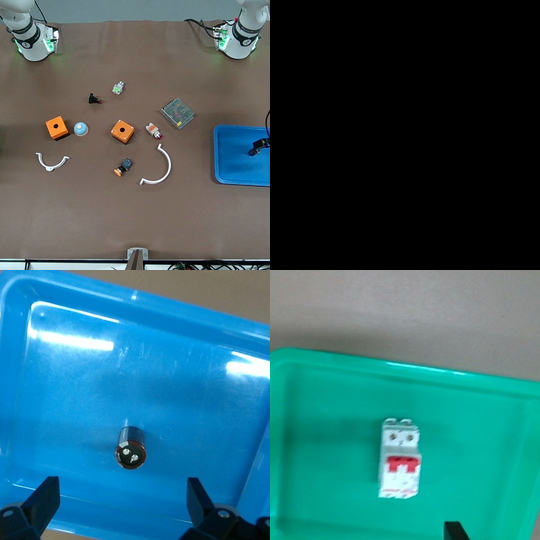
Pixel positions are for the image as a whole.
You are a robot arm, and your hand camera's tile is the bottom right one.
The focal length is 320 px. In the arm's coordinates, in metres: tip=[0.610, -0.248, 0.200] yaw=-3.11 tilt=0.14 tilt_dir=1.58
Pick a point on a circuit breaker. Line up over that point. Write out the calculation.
Circuit breaker: pixel (400, 459)
Where the gripper would land: (361, 419)
Error right in the image ~ 0.038 m
Error up in the image ~ -0.020 m
Image right, in the arm's axes = (cos(yaw), sin(yaw)) = (cos(-3.11), sin(-3.11)) = (-1.000, -0.032)
Image up, in the arm's axes = (-sin(yaw), cos(yaw)) = (0.032, -1.000)
Move = error right * image right + error up * image up = 0.038 * (-1.000, -0.032) + (-0.020) * (0.032, -1.000) = (-0.039, 0.019) m
Target = tip + move = (0.610, -0.248) + (-0.039, 0.019) = (0.571, -0.229) m
Distance to move = sqrt((-0.039)**2 + 0.019**2) = 0.043 m
Lined up already (within 0.02 m)? 0.043 >= 0.02, so no
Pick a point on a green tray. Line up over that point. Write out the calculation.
Green tray: pixel (298, 460)
Where the gripper would land: (361, 419)
Error right in the image ~ -0.077 m
Error up in the image ~ -0.051 m
Image right, in the arm's axes = (cos(yaw), sin(yaw)) = (cos(-3.11), sin(-3.11)) = (-1.000, -0.032)
Image up, in the arm's axes = (-sin(yaw), cos(yaw)) = (0.032, -1.000)
Move = error right * image right + error up * image up = -0.077 * (-1.000, -0.032) + (-0.051) * (0.032, -1.000) = (0.075, 0.053) m
Target = tip + move = (0.610, -0.248) + (0.075, 0.053) = (0.685, -0.195) m
Distance to move = sqrt(0.075**2 + 0.053**2) = 0.092 m
Lined up already (within 0.02 m)? 0.092 >= 0.02, so no
